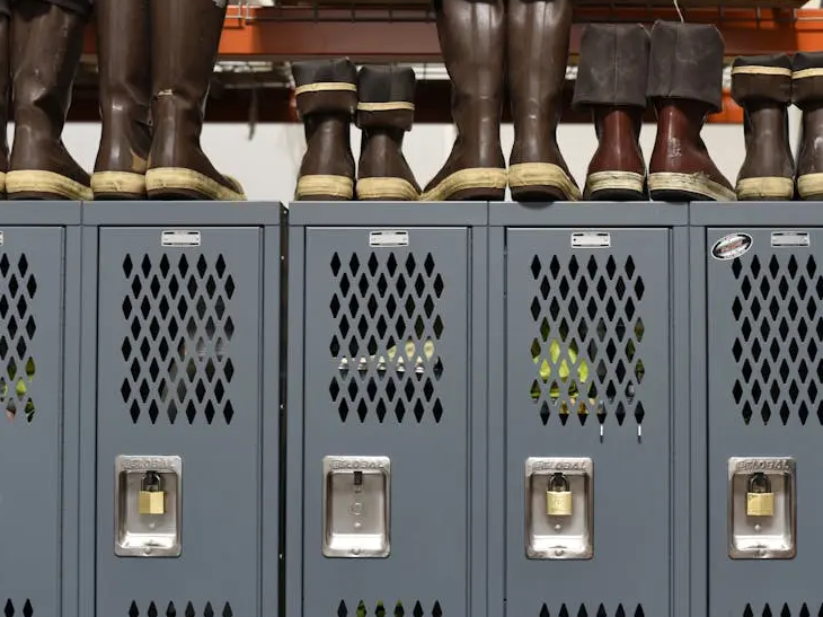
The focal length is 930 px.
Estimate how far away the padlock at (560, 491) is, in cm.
172.7
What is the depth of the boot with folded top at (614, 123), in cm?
185.3
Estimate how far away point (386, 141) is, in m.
1.926
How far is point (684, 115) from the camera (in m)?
1.830
